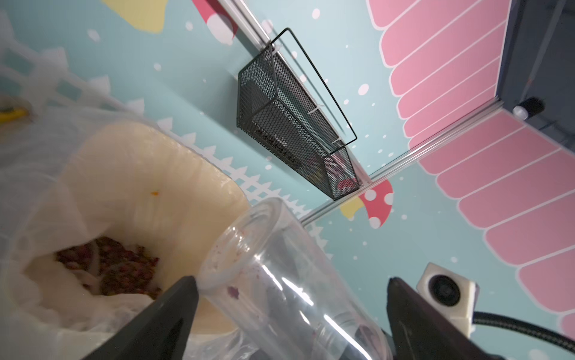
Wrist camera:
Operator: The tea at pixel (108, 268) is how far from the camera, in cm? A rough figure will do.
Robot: roughly 32 centimeters
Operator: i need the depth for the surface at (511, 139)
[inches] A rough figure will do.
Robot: roughly 26 inches
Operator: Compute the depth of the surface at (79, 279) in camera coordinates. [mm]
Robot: roughly 291 millimeters
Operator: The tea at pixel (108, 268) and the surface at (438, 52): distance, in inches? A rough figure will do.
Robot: roughly 33 inches
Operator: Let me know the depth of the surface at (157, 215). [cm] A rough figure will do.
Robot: roughly 34 centimeters
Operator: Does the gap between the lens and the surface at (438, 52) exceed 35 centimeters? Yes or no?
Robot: yes
